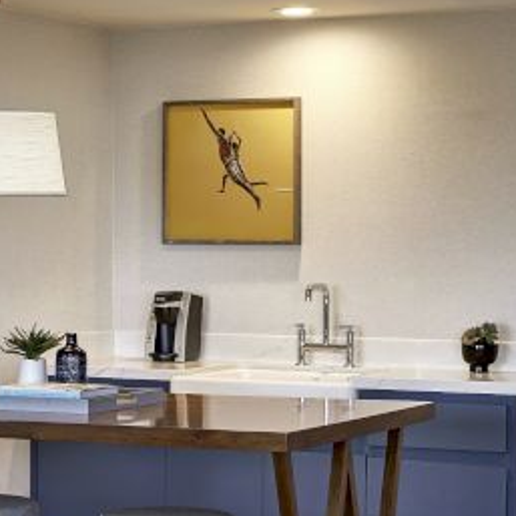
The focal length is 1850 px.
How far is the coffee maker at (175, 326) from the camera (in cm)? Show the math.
Opposite edges: (175, 290), (175, 362)
Real span ≈ 27.4 cm
Span in pixels = 362 - 290 = 72 px
Depth = focal length · real span / span in pixels = 1850 · 27.4 / 72 = 704.0 cm
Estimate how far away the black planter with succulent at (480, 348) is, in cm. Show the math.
Opposite edges: (482, 322), (482, 374)
Real span ≈ 17.9 cm
Span in pixels = 374 - 322 = 52 px
Depth = focal length · real span / span in pixels = 1850 · 17.9 / 52 = 636.8 cm
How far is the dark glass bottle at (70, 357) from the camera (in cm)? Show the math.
Opposite edges: (71, 332), (70, 383)
Real span ≈ 14.3 cm
Span in pixels = √((71 - 70)² + (383 - 332)²) = 51 px
Depth = focal length · real span / span in pixels = 1850 · 14.3 / 51 = 518.7 cm
